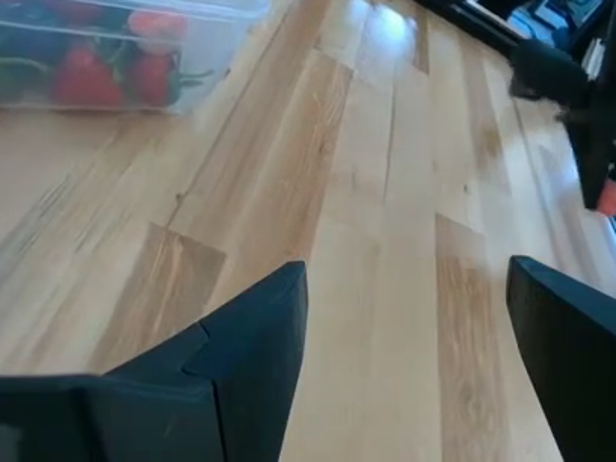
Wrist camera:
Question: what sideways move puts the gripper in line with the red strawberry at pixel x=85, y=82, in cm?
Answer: 14.8 centimetres left.

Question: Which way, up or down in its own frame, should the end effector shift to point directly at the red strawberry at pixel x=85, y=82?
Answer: Up.

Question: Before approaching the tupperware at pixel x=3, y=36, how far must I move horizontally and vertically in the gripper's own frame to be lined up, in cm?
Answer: 15.9 centimetres left, then 4.9 centimetres up.

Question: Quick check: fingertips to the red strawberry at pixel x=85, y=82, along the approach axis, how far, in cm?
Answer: Roughly 15.1 centimetres.

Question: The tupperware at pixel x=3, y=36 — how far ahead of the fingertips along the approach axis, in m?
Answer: Roughly 0.116 metres.

